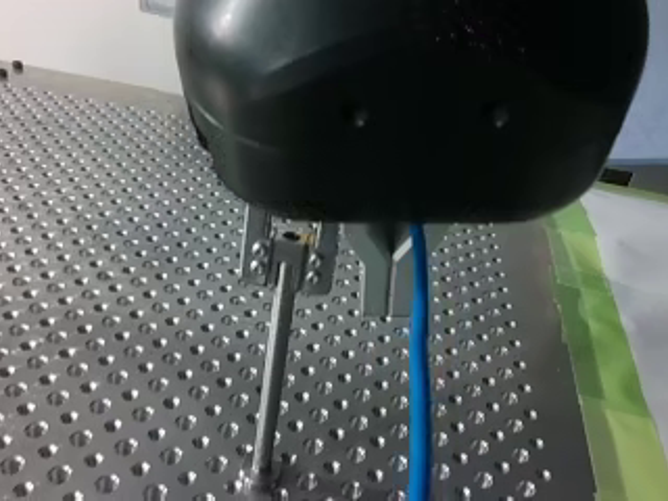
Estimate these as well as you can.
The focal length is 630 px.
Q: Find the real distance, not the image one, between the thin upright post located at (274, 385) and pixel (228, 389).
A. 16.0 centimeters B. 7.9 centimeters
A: B
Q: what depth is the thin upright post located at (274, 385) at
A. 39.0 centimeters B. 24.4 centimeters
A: B
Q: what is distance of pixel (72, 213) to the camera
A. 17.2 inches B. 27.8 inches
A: A
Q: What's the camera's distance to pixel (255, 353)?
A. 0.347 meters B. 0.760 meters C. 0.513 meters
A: A
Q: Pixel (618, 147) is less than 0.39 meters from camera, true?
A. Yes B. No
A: B
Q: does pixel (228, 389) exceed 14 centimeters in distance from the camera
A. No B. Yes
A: B
